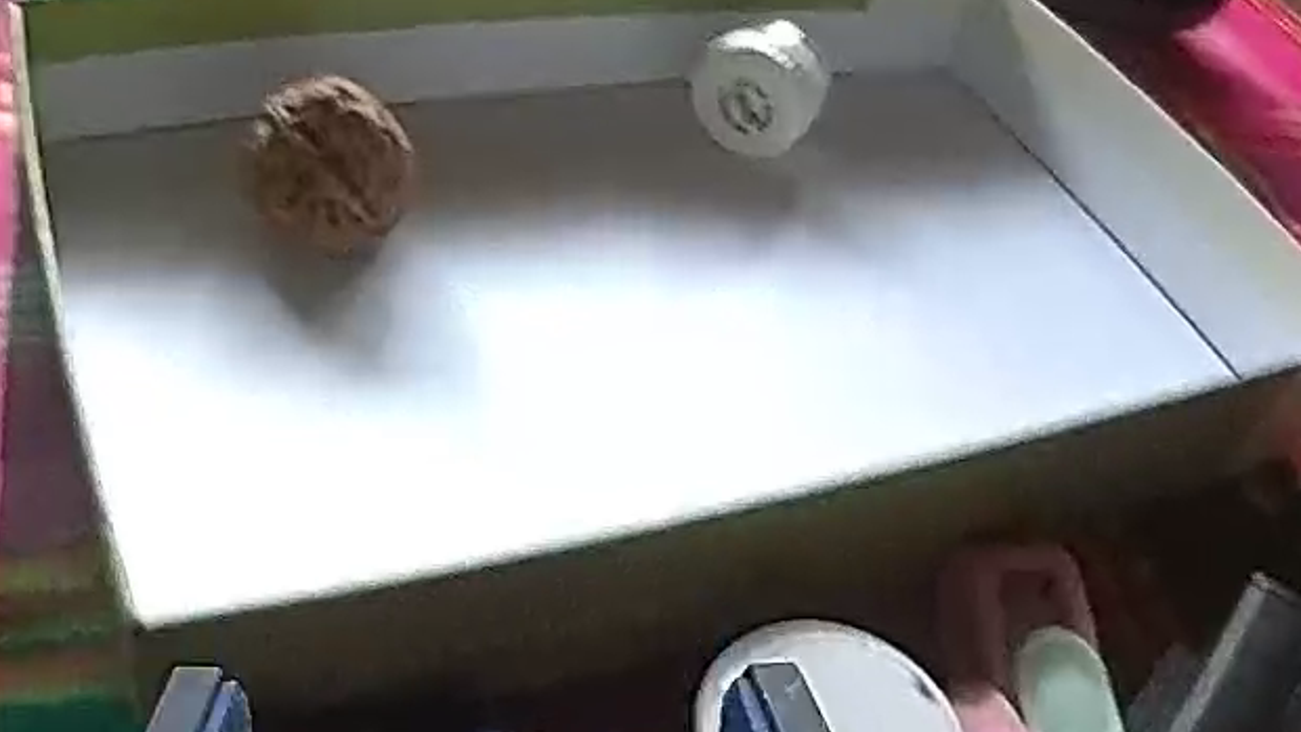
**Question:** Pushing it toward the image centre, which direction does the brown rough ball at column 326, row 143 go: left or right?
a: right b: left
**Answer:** a

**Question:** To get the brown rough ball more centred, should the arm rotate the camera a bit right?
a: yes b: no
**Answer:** b

